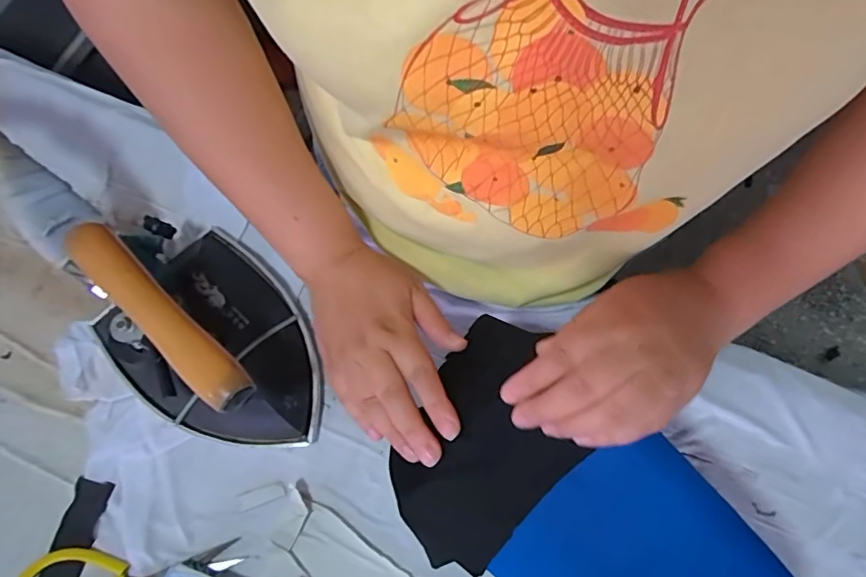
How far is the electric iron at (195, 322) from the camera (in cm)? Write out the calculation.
Edge pixels: (91, 325), (309, 325)
Physical span parallel to the image plane ≈ 16.9 cm
Span in the image = 309 - 91 = 218 px
Focal length ≈ 520 px
Distance from the camera = focal length * physical span / span in the image = 520 * 16.9 / 218 = 40.3 cm
